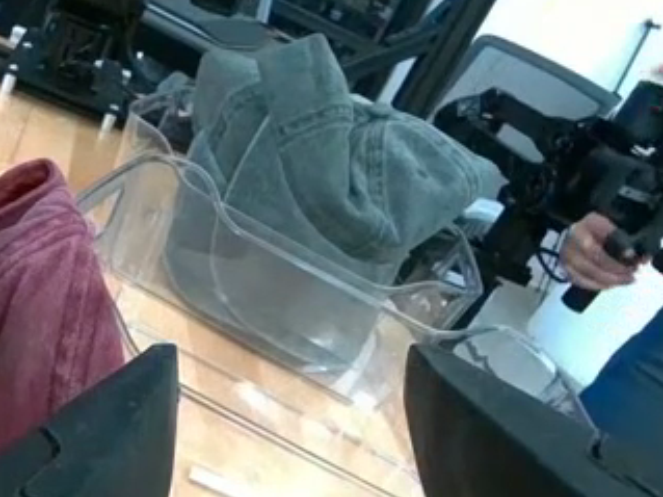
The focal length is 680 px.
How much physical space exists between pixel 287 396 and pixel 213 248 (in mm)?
104

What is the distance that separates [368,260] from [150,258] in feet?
0.468

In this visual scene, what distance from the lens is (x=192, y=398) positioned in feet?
1.201

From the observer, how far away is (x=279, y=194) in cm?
42.7

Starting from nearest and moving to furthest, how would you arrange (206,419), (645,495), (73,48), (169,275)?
(645,495) < (206,419) < (169,275) < (73,48)

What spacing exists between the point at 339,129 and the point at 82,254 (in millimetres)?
237

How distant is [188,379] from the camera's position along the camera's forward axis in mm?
377

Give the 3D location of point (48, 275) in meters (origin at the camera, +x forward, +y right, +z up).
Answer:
(0.219, -0.097, -0.009)

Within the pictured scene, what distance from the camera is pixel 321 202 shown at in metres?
0.425

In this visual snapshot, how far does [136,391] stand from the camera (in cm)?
8.1

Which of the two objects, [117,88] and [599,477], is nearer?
[599,477]

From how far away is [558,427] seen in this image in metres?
0.080

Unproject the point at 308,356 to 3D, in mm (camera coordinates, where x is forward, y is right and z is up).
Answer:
(452, -17, -72)

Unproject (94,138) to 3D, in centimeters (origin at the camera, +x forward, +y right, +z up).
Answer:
(63.5, -23.3, 10.9)

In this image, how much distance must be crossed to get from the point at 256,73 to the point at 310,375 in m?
0.205

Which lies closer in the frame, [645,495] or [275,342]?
[645,495]

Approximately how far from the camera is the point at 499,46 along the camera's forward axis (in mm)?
1880

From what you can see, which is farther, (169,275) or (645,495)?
(169,275)

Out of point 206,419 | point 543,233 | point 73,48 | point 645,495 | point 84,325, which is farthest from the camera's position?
point 543,233

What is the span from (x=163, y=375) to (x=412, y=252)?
39.0 cm

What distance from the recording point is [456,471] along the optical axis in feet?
0.276

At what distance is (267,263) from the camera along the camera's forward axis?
42.7 cm

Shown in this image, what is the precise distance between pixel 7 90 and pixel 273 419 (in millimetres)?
454
